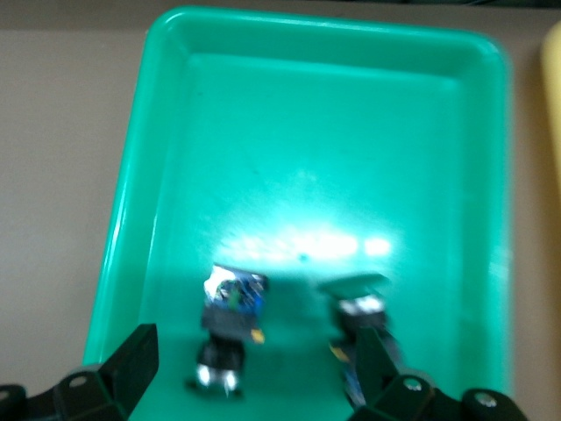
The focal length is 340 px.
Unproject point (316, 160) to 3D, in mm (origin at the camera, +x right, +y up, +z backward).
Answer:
(25, 37, -249)

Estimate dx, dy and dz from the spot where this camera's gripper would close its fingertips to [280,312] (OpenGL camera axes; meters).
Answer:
(0.009, -0.009, -0.068)

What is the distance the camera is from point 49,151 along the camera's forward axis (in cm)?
25.0

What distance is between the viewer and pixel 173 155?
24.9 cm

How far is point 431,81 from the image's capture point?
0.259 metres

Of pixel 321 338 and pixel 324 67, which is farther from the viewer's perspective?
pixel 324 67

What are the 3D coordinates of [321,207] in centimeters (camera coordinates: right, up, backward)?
(2.8, 0.3, -24.3)

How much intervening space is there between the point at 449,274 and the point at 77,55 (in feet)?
1.065

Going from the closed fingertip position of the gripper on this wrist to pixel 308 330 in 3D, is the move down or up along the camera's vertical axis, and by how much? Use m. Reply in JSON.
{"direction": "down", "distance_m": 0.020}

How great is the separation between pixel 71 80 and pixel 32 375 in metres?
0.214

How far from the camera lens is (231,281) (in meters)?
0.209

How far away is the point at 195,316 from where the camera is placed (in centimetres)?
23.2

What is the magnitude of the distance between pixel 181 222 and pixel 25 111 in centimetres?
15.0

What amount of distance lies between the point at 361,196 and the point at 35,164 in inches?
9.49

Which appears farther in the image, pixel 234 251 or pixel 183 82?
pixel 183 82

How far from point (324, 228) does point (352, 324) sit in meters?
0.067

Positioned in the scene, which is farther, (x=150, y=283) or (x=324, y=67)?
(x=324, y=67)

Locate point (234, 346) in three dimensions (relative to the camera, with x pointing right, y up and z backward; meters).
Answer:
(-0.029, -0.082, -0.206)

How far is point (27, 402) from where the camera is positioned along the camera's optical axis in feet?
0.335

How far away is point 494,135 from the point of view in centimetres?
22.7

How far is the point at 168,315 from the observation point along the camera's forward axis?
231mm

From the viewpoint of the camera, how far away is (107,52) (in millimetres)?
264

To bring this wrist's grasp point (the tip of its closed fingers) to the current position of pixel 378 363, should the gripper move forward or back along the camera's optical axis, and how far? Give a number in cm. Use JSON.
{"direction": "back", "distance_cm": 4.6}

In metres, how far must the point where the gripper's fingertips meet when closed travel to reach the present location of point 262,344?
0.071

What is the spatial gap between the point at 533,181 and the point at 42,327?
36.2cm
